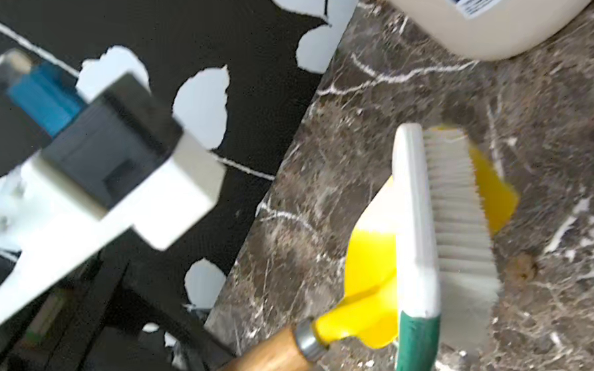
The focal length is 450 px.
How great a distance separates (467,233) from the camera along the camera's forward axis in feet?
0.425

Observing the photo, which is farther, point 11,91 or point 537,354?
point 537,354

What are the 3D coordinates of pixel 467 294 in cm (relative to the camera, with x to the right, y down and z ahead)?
(4.8, 2.9, 11.7)

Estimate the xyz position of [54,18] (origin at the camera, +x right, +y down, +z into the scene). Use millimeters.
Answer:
(-254, -165, 567)

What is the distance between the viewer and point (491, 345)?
0.264m

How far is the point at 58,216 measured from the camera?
15.9 centimetres

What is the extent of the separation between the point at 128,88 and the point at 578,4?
0.953ft

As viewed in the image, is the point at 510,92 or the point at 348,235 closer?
the point at 510,92

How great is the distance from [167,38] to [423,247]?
21.67 inches

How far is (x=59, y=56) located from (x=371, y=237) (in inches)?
19.80

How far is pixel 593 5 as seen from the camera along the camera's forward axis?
29.8cm

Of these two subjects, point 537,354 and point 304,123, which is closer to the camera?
point 537,354

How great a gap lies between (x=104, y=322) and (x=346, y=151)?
0.348 metres

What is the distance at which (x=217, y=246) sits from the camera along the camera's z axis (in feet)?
2.266

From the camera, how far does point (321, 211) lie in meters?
0.497

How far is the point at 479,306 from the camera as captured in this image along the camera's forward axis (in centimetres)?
11.7

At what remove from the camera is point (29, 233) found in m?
0.168

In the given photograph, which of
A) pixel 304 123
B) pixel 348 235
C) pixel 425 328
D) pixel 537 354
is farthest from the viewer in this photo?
pixel 304 123

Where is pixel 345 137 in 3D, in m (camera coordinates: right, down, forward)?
(0.059, -0.049, 0.516)

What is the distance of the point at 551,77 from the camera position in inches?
11.98

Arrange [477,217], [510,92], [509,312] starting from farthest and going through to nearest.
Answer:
[510,92] > [509,312] > [477,217]

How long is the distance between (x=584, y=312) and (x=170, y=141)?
226 mm

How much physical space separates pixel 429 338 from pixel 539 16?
26.4 cm
